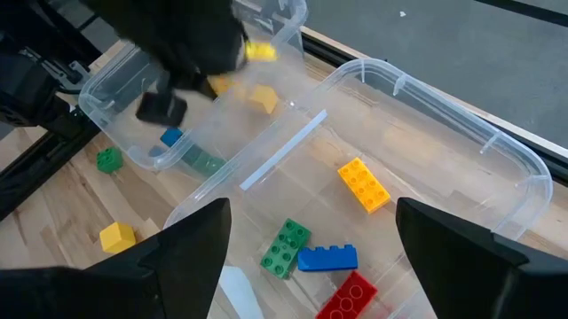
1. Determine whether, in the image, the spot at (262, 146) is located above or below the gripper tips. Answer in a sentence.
The spot at (262, 146) appears above the gripper tips in the image.
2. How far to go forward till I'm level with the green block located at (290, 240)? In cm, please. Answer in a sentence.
For the fingertips to be even with the green block located at (290, 240), the arm must advance 19.5cm.
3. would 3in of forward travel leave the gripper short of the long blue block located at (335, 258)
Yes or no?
yes
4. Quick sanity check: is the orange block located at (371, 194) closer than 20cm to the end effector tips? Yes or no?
no
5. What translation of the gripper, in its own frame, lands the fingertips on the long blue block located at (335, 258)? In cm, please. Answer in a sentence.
In the end effector's own frame, reaching the long blue block located at (335, 258) takes a move of 4.1cm right, 16.1cm down and 16.7cm forward.
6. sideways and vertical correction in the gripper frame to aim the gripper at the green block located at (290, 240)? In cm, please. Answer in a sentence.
In gripper coordinates, pointing the fingers straight at the green block located at (290, 240) calls for a shift of 0.9cm left and 15.8cm down.
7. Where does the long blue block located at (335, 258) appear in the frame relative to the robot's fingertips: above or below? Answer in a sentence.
In the frame, the long blue block located at (335, 258) is below the robot's fingertips.
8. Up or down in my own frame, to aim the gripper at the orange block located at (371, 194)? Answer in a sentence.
To aim directly at the orange block located at (371, 194), the end effector must shift, in its own frame, down.
